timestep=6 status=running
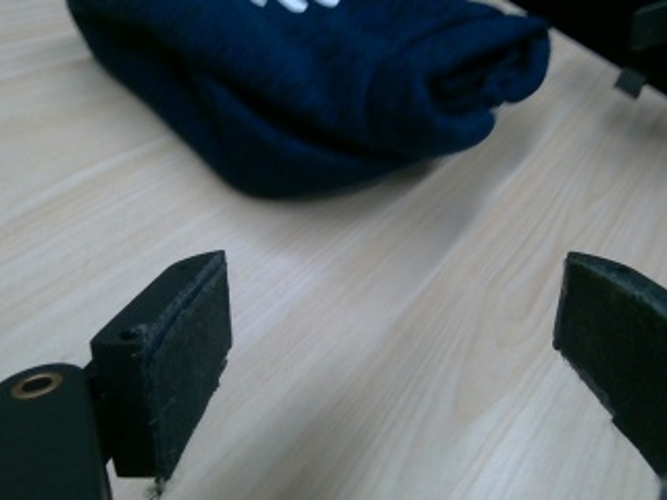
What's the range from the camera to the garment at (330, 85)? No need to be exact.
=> 17 centimeters
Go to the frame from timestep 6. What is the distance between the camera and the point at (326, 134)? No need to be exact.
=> 17 centimeters
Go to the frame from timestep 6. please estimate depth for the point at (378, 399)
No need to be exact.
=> 15 centimeters
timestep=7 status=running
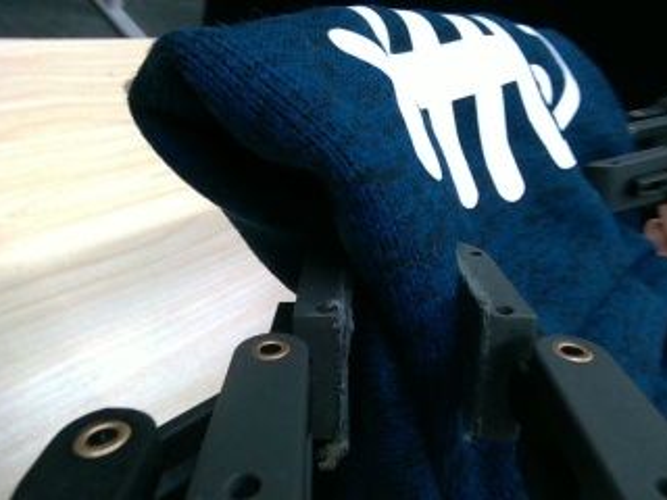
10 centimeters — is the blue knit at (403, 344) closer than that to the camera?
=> yes
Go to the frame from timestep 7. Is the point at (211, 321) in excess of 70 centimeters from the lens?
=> no
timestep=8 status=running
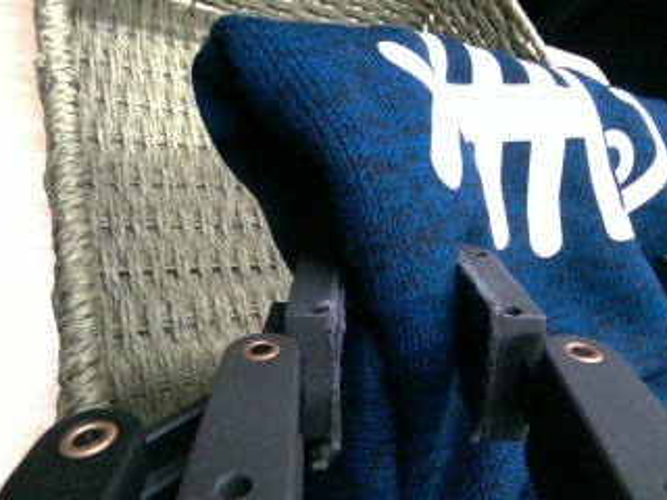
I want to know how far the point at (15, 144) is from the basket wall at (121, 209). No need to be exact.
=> 6 centimeters
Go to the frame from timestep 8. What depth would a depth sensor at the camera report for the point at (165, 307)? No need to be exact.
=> 22 centimeters
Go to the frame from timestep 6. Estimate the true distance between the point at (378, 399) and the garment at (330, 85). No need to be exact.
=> 11 centimeters
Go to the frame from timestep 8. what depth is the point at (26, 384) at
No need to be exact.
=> 18 centimeters
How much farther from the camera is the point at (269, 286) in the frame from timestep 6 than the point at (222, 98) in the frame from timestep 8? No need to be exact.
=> 7 centimeters
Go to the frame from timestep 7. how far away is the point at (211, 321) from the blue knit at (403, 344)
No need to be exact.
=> 23 centimeters
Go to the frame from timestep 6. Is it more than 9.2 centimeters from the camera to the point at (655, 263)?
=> yes
